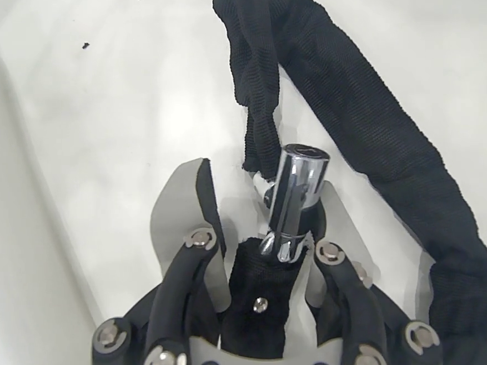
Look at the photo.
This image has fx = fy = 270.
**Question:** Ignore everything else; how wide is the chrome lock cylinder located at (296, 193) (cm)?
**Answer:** 1.6 centimetres, roughly.

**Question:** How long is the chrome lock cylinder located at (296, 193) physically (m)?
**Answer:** I make the chrome lock cylinder located at (296, 193) about 0.047 metres.

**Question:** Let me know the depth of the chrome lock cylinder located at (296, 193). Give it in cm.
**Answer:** The depth is 10.3 centimetres.

